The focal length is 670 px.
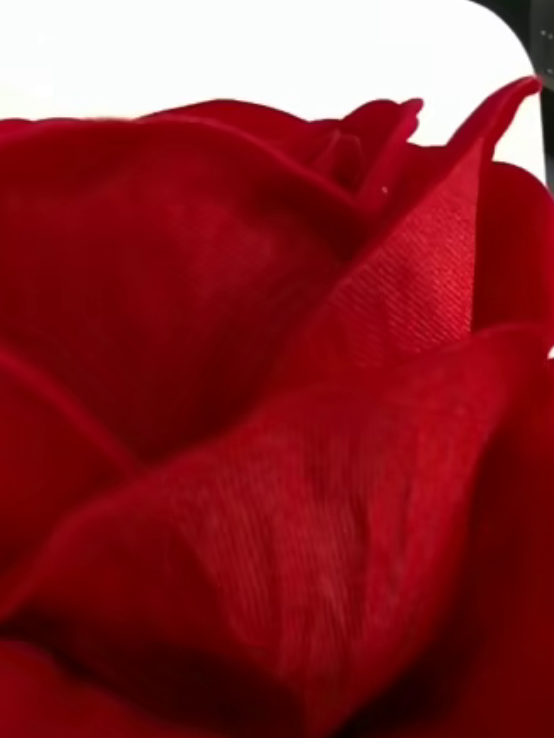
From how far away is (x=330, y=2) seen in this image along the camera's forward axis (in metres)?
0.331

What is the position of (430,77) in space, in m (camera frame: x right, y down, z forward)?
(0.085, -0.162, 0.364)

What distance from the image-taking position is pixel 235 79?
0.980ft

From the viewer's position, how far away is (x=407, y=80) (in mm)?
354

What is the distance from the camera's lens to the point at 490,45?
15.54 inches

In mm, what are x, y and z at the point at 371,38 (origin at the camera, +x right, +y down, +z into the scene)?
(50, -175, 344)

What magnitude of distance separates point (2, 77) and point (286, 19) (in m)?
0.145

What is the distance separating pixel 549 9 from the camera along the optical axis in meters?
1.397

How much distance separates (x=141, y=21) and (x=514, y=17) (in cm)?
139.6

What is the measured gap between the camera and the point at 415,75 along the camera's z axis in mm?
359

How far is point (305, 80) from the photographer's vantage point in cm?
31.9

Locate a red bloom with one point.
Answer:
(226, 485)

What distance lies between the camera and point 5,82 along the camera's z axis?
24.5 centimetres
